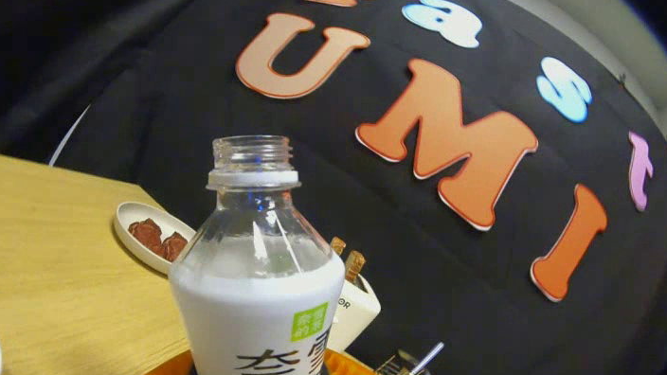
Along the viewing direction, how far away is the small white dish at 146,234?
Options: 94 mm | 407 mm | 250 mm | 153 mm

407 mm

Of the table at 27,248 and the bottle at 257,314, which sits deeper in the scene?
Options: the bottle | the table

the table

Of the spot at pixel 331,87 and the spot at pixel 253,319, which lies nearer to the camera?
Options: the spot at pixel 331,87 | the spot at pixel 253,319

the spot at pixel 253,319

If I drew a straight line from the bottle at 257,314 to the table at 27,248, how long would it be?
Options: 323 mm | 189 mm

323 mm

